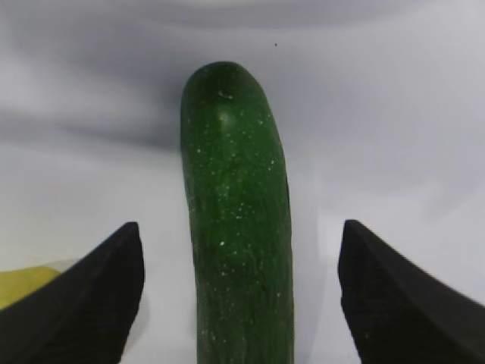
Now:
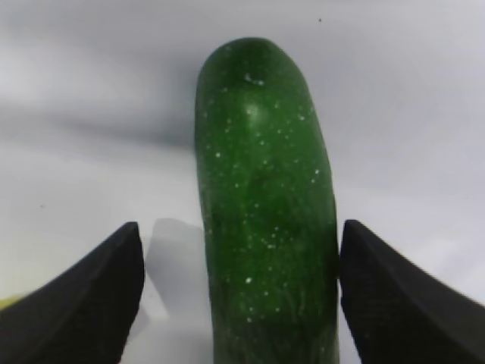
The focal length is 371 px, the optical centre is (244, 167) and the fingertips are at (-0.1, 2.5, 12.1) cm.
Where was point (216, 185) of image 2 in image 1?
[197, 174]
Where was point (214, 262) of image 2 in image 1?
[196, 235]
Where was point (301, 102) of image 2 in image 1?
[260, 111]
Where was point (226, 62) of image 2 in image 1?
[204, 81]
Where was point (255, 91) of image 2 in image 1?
[226, 103]
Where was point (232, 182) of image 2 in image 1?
[209, 171]
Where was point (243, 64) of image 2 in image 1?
[217, 83]
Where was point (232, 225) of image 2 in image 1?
[210, 202]
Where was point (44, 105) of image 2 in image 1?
[51, 113]
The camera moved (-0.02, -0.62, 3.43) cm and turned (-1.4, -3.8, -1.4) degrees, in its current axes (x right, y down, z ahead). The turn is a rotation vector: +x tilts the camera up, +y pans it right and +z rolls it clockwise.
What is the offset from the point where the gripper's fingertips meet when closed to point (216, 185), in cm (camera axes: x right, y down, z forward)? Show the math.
In image 1: (197, 174)
Lens distortion: small
With the camera's turn undone = (197, 174) rotated by (1.4, 3.8, 1.4) degrees = (222, 164)
Disparity in y = 164 - 185 = -21 px
Pixels from centre = 164 - 167 = -3 px
Depth = (focal length * move down - pixels from centre * move ahead) / disparity = (371 * (-0.62) - (-3) * 3.43) / (-21) = (-230.02 - (-10.29)) / (-21) = -219.73 / (-21) = 10.5 cm
Right of the camera = (x - centre x) * depth / focal length = (216 - 244) * 10.5 / 371 = -0.8 cm
Down from the camera = (y - centre y) * depth / focal length = (185 - 167) * 10.5 / 371 = 0.5 cm
From the fingertips = (right, down, depth) - fingertips = (-0.8, 0.5, 10.5) - (-0.1, 2.5, 12.1) = (-0.7, -2.0, -1.6) cm
Between the fingers? no
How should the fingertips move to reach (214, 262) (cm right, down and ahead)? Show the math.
In image 1: (196, 235)
Lens distortion: small
With the camera's turn undone = (196, 235) rotated by (1.4, 3.8, 1.4) degrees = (219, 224)
Disparity in y = 224 - 262 = -38 px
Pixels from centre = 224 - 167 = 57 px
Depth = (focal length * move down - pixels from centre * move ahead) / disparity = (371 * (-0.62) - 57 * 3.43) / (-38) = (-230.02 - 195.51) / (-38) = -425.53 / (-38) = 11.2 cm
Right of the camera = (x - centre x) * depth / focal length = (214 - 244) * 11.2 / 371 = -0.9 cm
Down from the camera = (y - centre y) * depth / focal length = (262 - 167) * 11.2 / 371 = 2.9 cm
From the fingertips = (right, down, depth) - fingertips = (-0.9, 2.9, 11.2) - (-0.1, 2.5, 12.1) = (-0.8, 0.4, -0.9) cm
Between the fingers? yes
